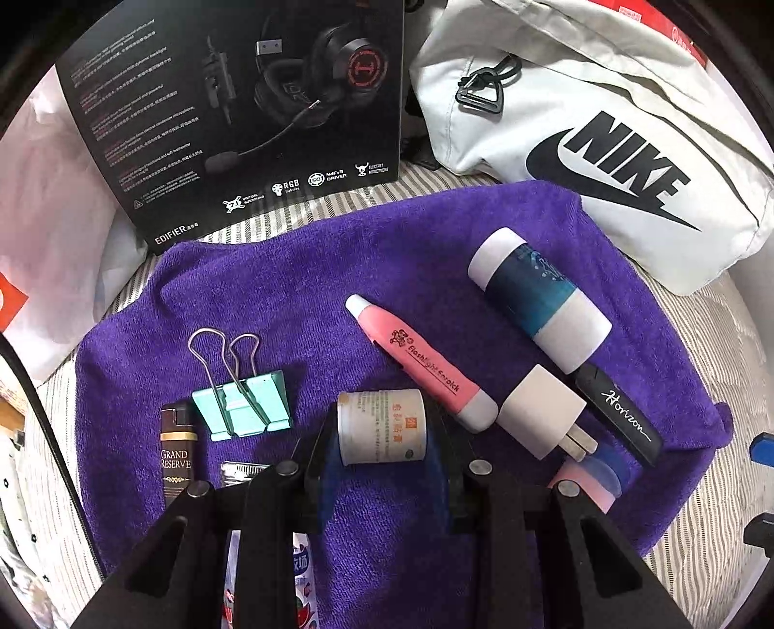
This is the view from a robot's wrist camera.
Viewing this photo on a small screen that starts at the top and scrolls down, which of the blue-and-white bottle located at <537, 305> or the teal binder clip comes into view first?
the blue-and-white bottle
Would you be wrong to say the teal binder clip is in neither the centre nor the right of the picture?
no
If someone who confuses left with right were asked to point at the object on the left here, which would they point at, the blue-and-white bottle located at <537, 305> or the teal binder clip?
the blue-and-white bottle
Of the blue-and-white bottle located at <537, 305> and the brown lighter, how many sit further right in the photo than the brown lighter: none or one?
one
